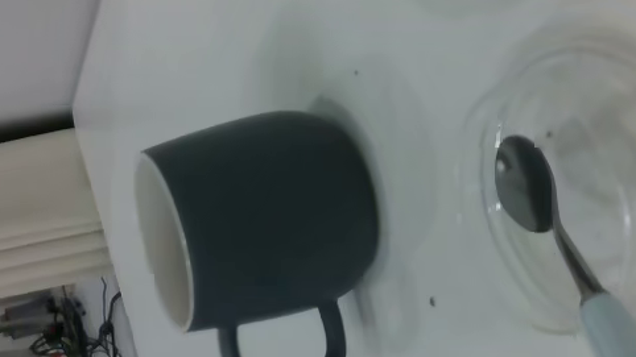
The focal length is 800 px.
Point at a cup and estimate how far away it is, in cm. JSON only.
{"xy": [257, 204], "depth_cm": 31.8}
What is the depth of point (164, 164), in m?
0.320
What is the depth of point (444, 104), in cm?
29.1
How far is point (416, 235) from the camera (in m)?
0.326
